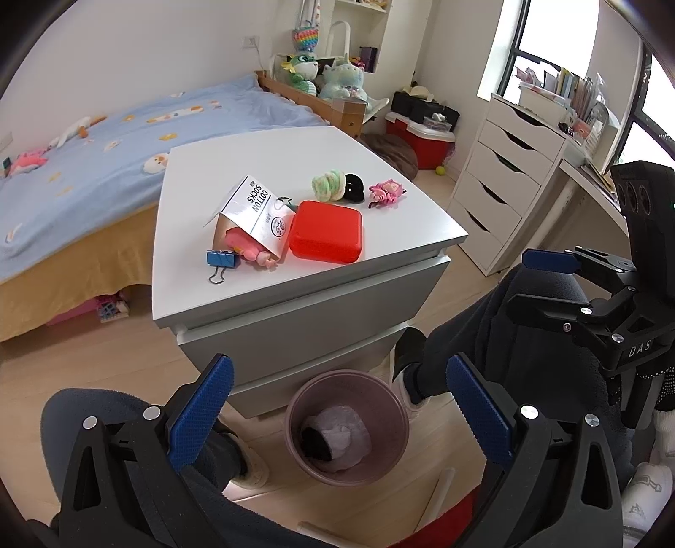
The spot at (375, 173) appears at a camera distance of 35.7 centimetres.
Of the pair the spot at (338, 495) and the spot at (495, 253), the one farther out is the spot at (495, 253).
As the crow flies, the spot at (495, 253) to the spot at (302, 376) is 92.3 centimetres.
